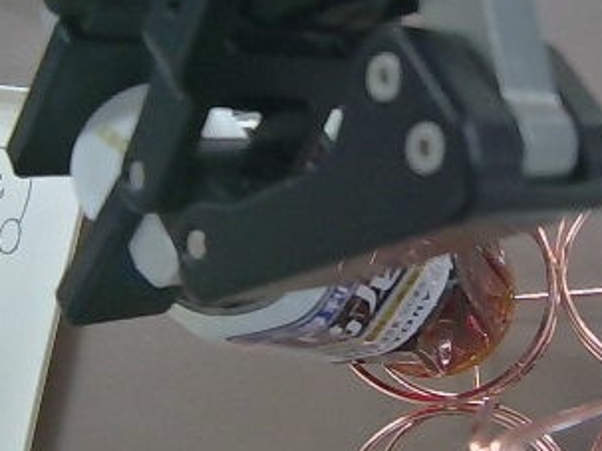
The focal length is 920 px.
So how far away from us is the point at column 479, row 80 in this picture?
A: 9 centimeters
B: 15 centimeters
A: 9 centimeters
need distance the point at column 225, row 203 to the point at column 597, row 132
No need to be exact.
5 centimeters
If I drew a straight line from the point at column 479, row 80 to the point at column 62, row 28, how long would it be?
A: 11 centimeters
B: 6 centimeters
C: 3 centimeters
A: 11 centimeters
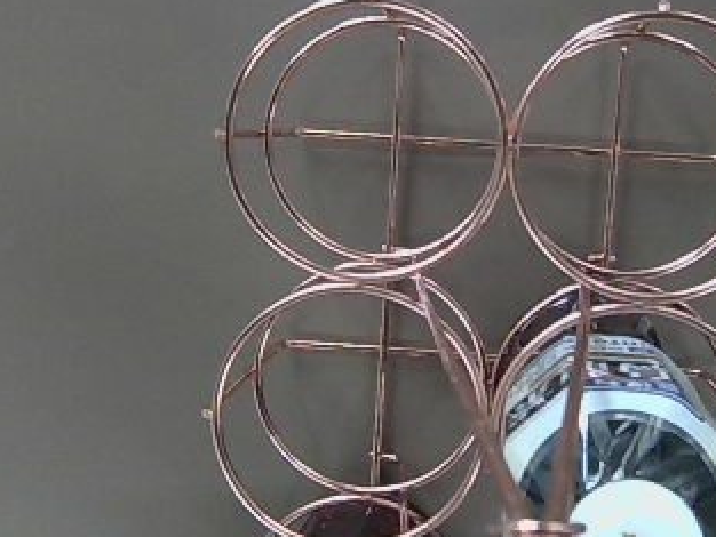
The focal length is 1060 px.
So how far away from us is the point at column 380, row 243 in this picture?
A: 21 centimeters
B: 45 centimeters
B: 45 centimeters
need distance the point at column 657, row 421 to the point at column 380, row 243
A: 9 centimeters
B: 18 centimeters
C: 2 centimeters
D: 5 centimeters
B: 18 centimeters
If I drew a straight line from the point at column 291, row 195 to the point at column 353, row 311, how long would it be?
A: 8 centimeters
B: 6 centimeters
B: 6 centimeters
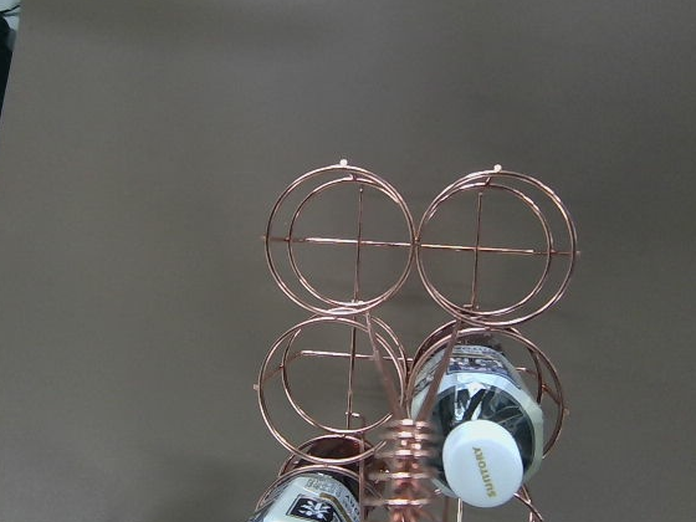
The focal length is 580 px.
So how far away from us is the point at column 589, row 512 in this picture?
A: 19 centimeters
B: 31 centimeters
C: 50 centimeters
C: 50 centimeters
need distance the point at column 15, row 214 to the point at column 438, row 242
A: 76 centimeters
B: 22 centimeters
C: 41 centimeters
C: 41 centimeters
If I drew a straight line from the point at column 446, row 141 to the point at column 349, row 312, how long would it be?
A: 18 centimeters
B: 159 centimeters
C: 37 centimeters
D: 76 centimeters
A: 18 centimeters
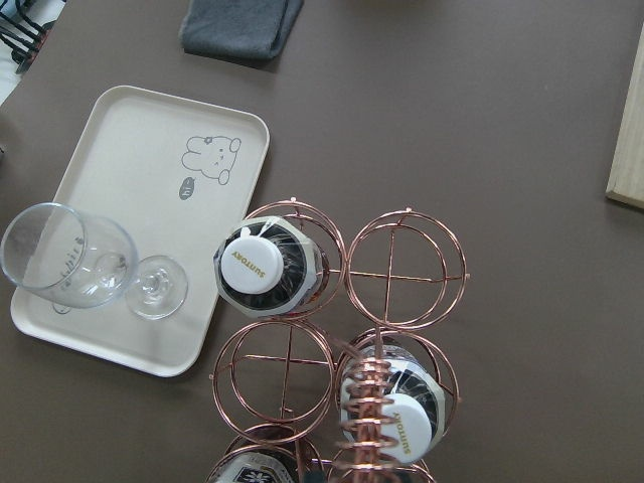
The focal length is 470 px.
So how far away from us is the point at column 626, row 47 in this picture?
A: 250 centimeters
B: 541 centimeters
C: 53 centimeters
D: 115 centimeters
C: 53 centimeters
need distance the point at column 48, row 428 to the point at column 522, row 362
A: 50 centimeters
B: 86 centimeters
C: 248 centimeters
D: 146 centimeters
A: 50 centimeters
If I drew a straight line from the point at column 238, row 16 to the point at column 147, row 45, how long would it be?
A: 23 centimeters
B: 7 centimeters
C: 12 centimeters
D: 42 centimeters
C: 12 centimeters
